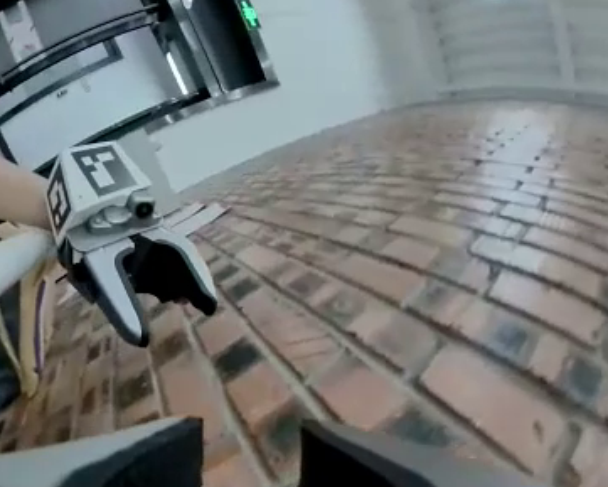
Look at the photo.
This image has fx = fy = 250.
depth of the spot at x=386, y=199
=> 50.1 centimetres
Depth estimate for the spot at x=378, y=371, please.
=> 18.6 centimetres
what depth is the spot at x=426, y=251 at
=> 31.7 centimetres
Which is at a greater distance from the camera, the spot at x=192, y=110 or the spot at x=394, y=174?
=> The spot at x=192, y=110
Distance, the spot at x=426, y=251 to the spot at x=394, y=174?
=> 37.2 centimetres
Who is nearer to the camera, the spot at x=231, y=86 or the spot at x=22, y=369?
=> The spot at x=22, y=369
